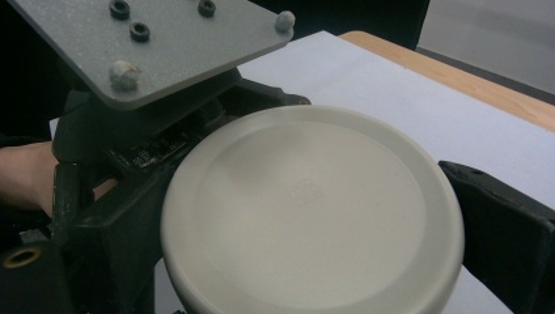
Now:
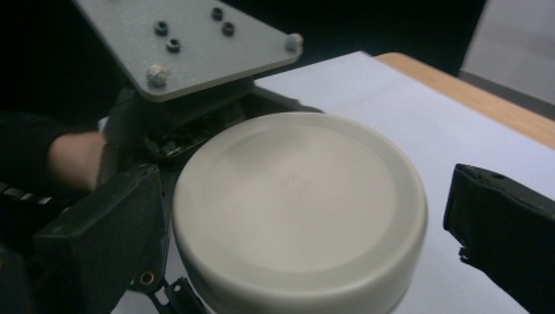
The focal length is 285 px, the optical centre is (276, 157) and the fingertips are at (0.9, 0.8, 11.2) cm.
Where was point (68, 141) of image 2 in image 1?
[8, 156]
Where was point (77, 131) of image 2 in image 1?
[18, 144]
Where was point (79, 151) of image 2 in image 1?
[23, 166]
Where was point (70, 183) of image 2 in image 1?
[15, 205]
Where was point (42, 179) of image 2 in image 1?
out of view
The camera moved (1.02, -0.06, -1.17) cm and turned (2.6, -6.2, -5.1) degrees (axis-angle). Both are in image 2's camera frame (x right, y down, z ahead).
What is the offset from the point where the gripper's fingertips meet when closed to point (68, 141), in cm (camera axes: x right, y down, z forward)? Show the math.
In image 1: (8, 156)
Lens distortion: small
Without the rotation = (8, 156) rotated by (-2.6, 6.2, 5.1) degrees = (62, 148)
Disparity in y = 148 - 141 = 7 px, too small to triangulate
Depth by eye ≈ 20.4 cm
Right of the camera = (x - centre x) × depth / focal length = (68 - 276) × 20.4 / 285 = -14.9 cm
Down from the camera = (y - centre y) × depth / focal length = (141 - 157) × 20.4 / 285 = -1.1 cm
Offset = (right, down, depth) - fingertips = (-14.9, -1.1, 20.4) - (0.9, 0.8, 11.2) = (-15.8, -1.9, 9.2) cm
Between the fingers? no
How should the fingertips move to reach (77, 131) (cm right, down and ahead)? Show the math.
In image 1: (18, 144)
Lens distortion: small
Without the rotation = (18, 144) rotated by (-2.6, 6.2, 5.1) degrees = (71, 138)
Disparity in y = 138 - 131 = 7 px, too small to triangulate
Depth by eye ≈ 21.5 cm
Right of the camera = (x - centre x) × depth / focal length = (77 - 276) × 21.5 / 285 = -15.0 cm
Down from the camera = (y - centre y) × depth / focal length = (131 - 157) × 21.5 / 285 = -2.0 cm
Offset = (right, down, depth) - fingertips = (-15.0, -2.0, 21.5) - (0.9, 0.8, 11.2) = (-15.9, -2.8, 10.3) cm
Between the fingers? no
